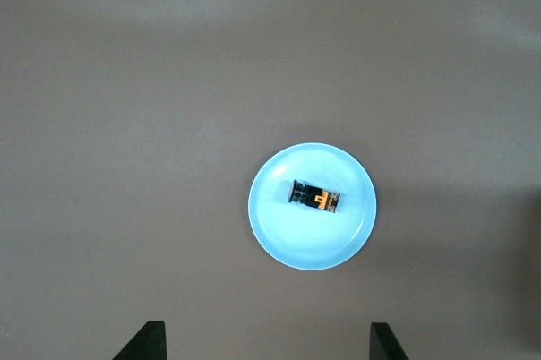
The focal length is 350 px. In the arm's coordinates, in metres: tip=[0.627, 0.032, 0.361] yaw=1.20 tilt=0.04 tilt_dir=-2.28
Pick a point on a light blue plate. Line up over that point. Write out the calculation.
Light blue plate: at (309, 244)
Where the gripper would land: (292, 233)
Gap right in the image ~ 0.025 m
Gap up in the image ~ -0.016 m
Image right, in the arm's axes = (cos(yaw), sin(yaw)) = (cos(1.20), sin(1.20)) = (0.362, 0.932)
Image up, in the arm's axes = (-sin(yaw), cos(yaw)) = (-0.932, 0.362)
Move = gap right * image right + gap up * image up = 0.025 * (0.362, 0.932) + (-0.016) * (-0.932, 0.362) = (0.024, 0.018) m
Goal = tip + move = (0.627, 0.032) + (0.024, 0.018) = (0.651, 0.050) m
Length of the move = sqrt(0.024**2 + 0.018**2) = 0.030 m
Lined up to begin with (within 0.02 m)? 0.030 >= 0.02, so no
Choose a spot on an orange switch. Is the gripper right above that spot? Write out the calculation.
Orange switch: at (315, 196)
Where the gripper would land: (292, 233)
Gap right in the image ~ 0.035 m
Gap up in the image ~ 0.056 m
Image right, in the arm's axes = (cos(yaw), sin(yaw)) = (cos(1.20), sin(1.20)) = (0.362, 0.932)
Image up, in the arm's axes = (-sin(yaw), cos(yaw)) = (-0.932, 0.362)
Move = gap right * image right + gap up * image up = 0.035 * (0.362, 0.932) + 0.056 * (-0.932, 0.362) = (-0.040, 0.053) m
Goal = tip + move = (0.627, 0.032) + (-0.040, 0.053) = (0.587, 0.085) m
Length of the move = sqrt((-0.040)**2 + 0.053**2) = 0.066 m
Lined up (within 0.02 m)? 0.066 >= 0.02, so no
